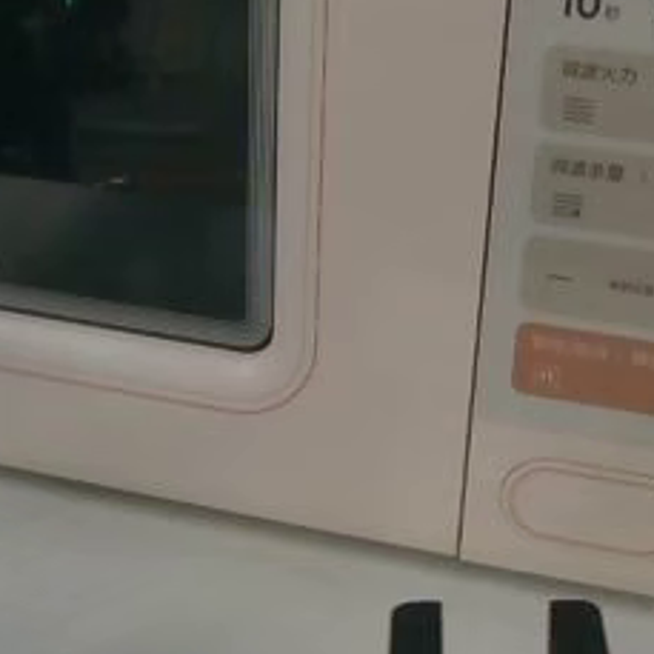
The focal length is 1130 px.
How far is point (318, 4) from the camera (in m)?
0.30
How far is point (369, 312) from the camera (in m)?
0.33
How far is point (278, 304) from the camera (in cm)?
33.7
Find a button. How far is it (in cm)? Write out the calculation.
Pixel: (635, 287)
Endpoints: (623, 325), (635, 249)
Size in pixels = sqrt((635 - 623)**2 + (325 - 249)**2) = 77 px
Real size ~ 2.2 cm
Depth = focal length * real size / size in pixels = 1130 * 2.2 / 77 = 32.3 cm
